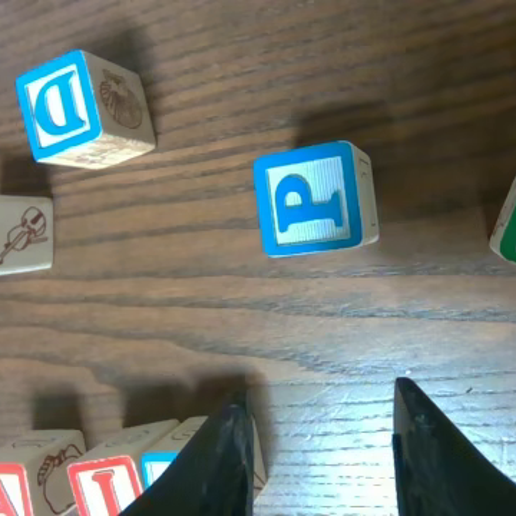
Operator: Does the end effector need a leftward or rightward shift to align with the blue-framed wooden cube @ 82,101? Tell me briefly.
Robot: Should be left.
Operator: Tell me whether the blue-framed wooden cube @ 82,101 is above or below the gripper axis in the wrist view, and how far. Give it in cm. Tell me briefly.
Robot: Jog 5.4 centimetres up.
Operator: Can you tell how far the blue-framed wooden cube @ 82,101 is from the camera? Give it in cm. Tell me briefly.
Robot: Approximately 15.0 centimetres.
